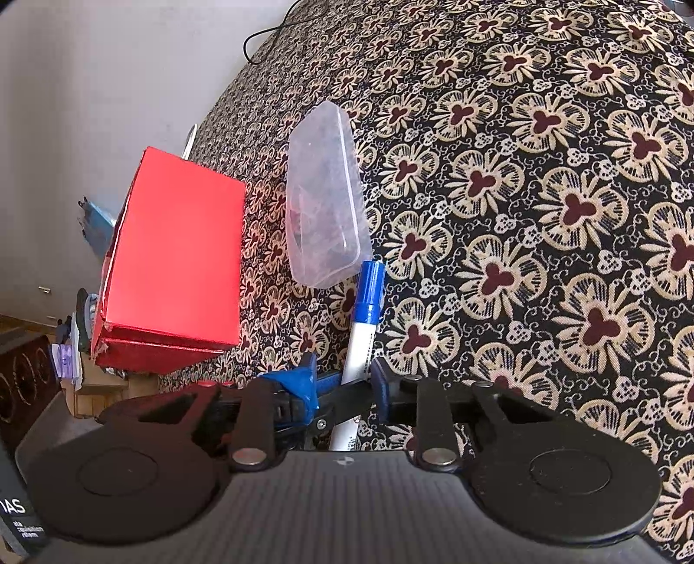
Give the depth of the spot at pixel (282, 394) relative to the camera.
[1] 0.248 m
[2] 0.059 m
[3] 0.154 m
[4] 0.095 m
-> [4]
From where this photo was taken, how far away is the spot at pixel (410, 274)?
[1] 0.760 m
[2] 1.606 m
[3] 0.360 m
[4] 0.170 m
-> [4]
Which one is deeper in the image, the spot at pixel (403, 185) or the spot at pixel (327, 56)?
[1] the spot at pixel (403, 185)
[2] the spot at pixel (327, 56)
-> [2]
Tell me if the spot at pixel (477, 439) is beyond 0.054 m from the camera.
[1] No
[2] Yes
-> [2]
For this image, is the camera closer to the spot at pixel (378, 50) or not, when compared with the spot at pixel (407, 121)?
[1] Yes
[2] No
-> [2]
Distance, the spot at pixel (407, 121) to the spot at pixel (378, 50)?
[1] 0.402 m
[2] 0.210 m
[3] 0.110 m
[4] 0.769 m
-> [3]
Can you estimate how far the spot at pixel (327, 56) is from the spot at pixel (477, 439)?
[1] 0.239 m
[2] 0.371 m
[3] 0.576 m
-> [2]
